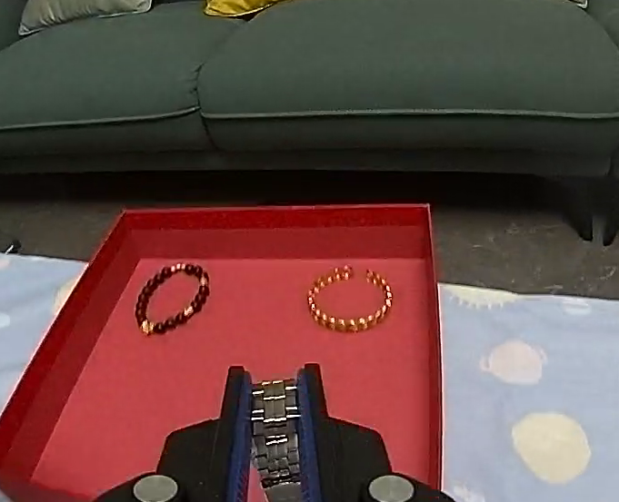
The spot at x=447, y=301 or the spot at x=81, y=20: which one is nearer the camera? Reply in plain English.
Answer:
The nearer one is the spot at x=447, y=301.
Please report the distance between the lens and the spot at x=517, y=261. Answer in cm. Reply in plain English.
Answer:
Maybe 96.4 centimetres.
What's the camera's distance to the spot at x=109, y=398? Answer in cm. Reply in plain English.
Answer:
34.2 centimetres from the camera.
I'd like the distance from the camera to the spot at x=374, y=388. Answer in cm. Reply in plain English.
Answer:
33.1 centimetres from the camera.
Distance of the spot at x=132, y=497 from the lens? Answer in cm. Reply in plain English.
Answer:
It's about 7.5 centimetres away.
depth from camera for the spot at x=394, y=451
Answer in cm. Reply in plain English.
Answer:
Depth: 29.3 centimetres.
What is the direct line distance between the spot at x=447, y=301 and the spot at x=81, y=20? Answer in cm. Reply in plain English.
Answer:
Approximately 119.2 centimetres.
